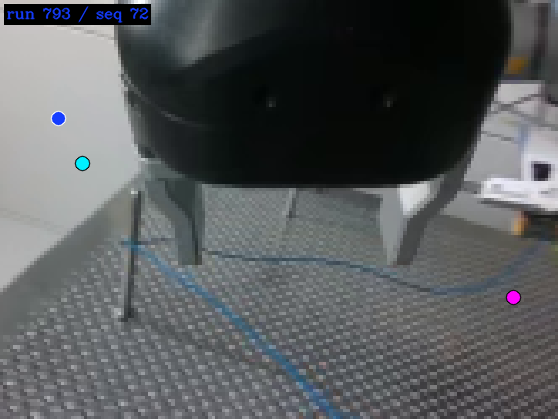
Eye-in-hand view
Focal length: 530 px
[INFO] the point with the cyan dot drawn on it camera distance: 1.63 m.
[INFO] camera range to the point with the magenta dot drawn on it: 0.77 m.
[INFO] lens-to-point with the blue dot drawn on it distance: 1.57 m.
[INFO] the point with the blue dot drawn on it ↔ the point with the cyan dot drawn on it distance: 0.15 m.
